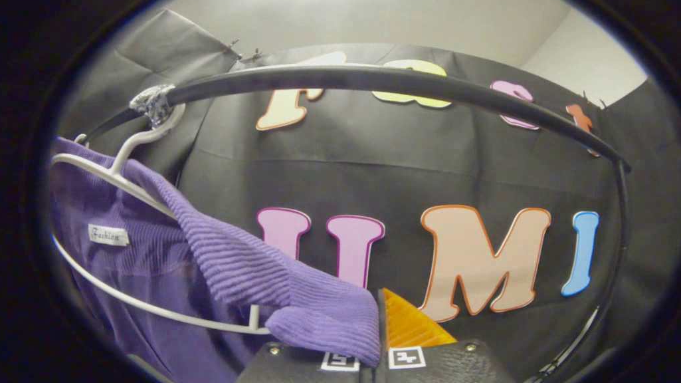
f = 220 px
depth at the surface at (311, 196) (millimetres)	476
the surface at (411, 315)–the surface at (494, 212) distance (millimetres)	411
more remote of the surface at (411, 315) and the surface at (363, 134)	surface at (363, 134)
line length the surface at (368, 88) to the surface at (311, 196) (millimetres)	387
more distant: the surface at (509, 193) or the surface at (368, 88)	surface at (509, 193)
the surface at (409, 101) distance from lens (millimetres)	512
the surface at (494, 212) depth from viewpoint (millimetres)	372
